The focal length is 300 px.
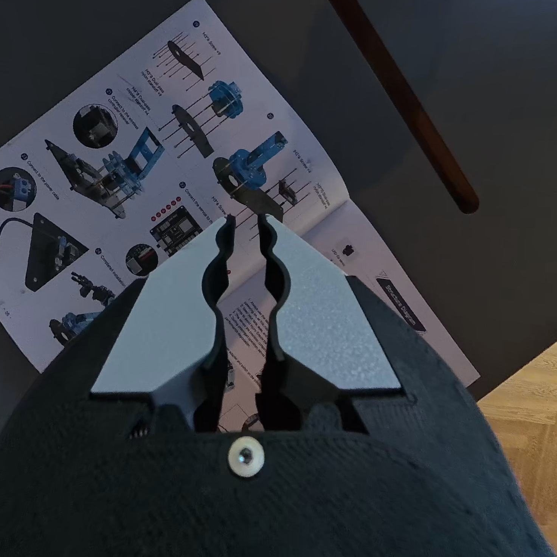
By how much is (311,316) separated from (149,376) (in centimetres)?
4.2

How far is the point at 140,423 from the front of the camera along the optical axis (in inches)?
2.42

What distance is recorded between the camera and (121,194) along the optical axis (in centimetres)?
22.8

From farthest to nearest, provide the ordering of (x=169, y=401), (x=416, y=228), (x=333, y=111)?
(x=416, y=228) → (x=333, y=111) → (x=169, y=401)

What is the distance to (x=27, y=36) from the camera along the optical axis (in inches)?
7.82

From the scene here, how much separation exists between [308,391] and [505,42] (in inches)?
14.13

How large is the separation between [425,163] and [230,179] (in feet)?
0.570

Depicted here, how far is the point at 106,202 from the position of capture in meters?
0.227

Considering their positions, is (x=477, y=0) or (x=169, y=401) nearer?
(x=169, y=401)

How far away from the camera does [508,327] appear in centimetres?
31.5

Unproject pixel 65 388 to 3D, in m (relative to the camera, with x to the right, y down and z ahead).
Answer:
(-0.045, 0.023, 0.064)

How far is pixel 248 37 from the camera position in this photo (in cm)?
22.7

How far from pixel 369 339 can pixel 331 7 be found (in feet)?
0.939

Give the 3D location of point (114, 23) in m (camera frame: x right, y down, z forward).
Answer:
(-0.130, -0.201, 0.208)

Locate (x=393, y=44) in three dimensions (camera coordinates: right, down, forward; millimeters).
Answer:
(98, -201, 249)

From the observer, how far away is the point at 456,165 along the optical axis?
27.9cm

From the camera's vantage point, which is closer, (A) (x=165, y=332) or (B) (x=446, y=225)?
(A) (x=165, y=332)

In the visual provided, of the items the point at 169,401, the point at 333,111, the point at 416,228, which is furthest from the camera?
the point at 416,228

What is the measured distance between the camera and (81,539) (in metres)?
0.044

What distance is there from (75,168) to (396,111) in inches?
10.73

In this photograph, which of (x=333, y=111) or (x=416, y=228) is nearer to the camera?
(x=333, y=111)

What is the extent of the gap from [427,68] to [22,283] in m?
0.383

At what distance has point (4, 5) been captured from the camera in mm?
192
